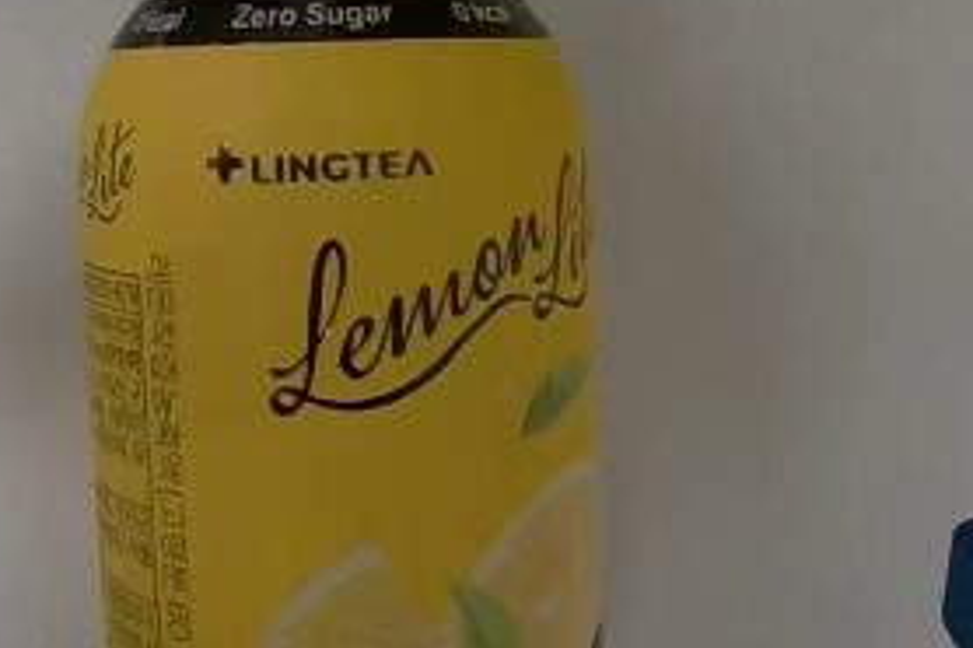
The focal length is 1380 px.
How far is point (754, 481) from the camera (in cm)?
22.3
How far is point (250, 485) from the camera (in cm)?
14.7
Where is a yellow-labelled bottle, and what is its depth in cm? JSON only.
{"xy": [362, 600], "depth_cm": 14.7}
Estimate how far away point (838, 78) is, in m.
0.22
